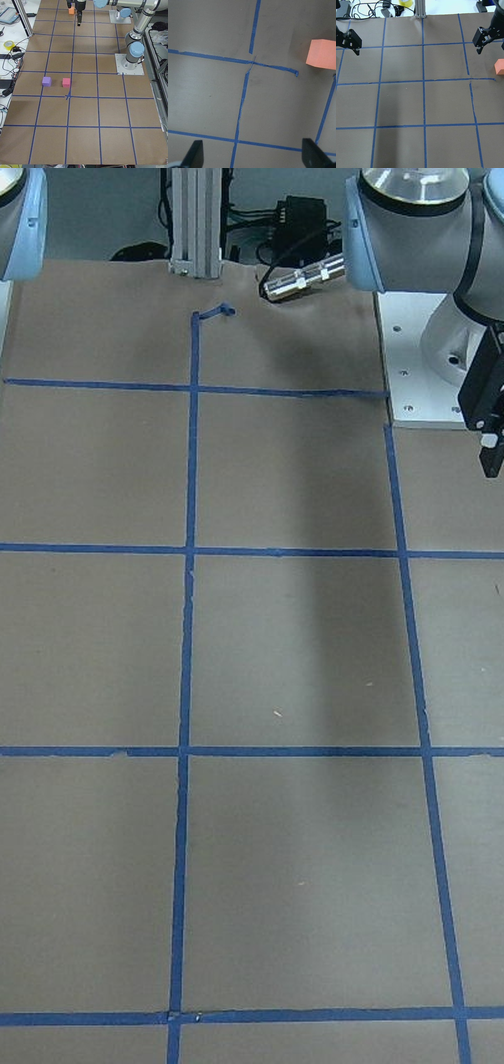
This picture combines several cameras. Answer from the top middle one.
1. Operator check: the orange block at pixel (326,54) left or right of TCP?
Right, judging by the image.
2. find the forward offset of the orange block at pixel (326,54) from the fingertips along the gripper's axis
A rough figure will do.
Still 9 inches.
